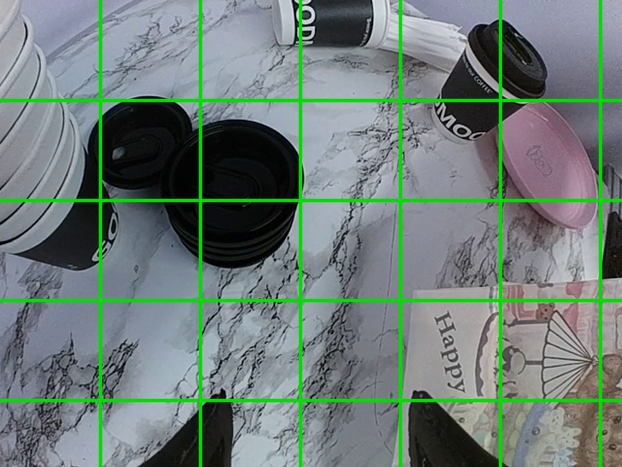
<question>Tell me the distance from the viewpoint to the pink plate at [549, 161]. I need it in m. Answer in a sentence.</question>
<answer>Seen from the camera, the pink plate at [549, 161] lies at a depth of 0.358m.</answer>
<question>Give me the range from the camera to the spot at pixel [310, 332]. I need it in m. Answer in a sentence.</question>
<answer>The camera sees the spot at pixel [310, 332] at a depth of 0.238m.</answer>
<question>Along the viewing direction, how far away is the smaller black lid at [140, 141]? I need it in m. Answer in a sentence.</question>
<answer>As far as I can tell, the smaller black lid at [140, 141] is 0.248m from the camera.</answer>
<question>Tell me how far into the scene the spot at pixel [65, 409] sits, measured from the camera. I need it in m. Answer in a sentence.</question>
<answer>The spot at pixel [65, 409] lies at roughly 0.178m from the camera.</answer>
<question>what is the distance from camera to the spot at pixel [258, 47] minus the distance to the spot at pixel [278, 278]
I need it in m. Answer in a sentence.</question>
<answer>The depth of the spot at pixel [258, 47] minus the depth of the spot at pixel [278, 278] comes out to 0.066m.</answer>
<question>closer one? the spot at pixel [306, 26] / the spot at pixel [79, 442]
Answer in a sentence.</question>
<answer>From the camera's viewpoint, the closer of the spot at pixel [306, 26] and the spot at pixel [79, 442] is the spot at pixel [79, 442].</answer>
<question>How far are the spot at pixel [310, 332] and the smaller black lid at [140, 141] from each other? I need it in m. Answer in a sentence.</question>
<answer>A straight line from the spot at pixel [310, 332] to the smaller black lid at [140, 141] would be 0.214m long.</answer>
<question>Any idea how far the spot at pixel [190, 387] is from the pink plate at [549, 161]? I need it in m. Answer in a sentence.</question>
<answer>The distance from the spot at pixel [190, 387] to the pink plate at [549, 161] is 0.480m.</answer>
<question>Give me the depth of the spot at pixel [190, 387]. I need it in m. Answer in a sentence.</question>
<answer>The camera's distance to the spot at pixel [190, 387] comes out to 0.208m.</answer>
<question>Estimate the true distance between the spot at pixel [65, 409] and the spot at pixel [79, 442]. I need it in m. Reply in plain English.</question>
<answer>Straight-line distance, the spot at pixel [65, 409] to the spot at pixel [79, 442]: 0.028m.</answer>
